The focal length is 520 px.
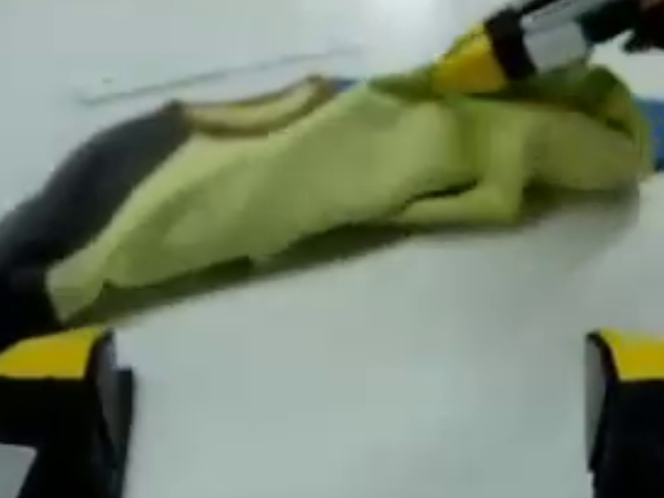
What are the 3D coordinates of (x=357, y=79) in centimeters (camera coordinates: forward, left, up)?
(42.2, -2.2, 14.3)

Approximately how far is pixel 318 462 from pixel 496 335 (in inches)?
3.90

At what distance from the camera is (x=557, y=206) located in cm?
29.8

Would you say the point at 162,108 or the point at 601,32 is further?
the point at 162,108

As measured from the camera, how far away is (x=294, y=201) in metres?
0.259

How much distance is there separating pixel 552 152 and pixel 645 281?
0.095 m

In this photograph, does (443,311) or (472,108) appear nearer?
(443,311)

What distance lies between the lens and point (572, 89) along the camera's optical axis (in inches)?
11.26

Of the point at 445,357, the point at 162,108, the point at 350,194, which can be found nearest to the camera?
the point at 445,357

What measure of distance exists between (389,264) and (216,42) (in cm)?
32.9

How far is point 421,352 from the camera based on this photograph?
221 millimetres

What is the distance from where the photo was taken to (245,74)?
0.423 metres

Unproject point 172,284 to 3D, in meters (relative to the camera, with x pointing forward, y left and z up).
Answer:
(0.243, 0.076, -0.019)

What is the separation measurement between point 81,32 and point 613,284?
0.549 metres

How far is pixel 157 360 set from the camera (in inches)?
8.28

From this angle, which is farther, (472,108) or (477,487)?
(472,108)

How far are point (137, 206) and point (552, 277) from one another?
229 mm

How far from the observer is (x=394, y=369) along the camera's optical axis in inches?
8.47

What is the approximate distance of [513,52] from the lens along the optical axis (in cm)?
25.1

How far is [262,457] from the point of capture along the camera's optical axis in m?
0.184

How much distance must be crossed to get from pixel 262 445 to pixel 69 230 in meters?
0.149

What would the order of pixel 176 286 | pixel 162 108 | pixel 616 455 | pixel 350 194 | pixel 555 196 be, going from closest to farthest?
pixel 616 455 < pixel 176 286 < pixel 350 194 < pixel 555 196 < pixel 162 108

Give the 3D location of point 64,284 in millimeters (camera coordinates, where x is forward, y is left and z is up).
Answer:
(212, 119, -22)
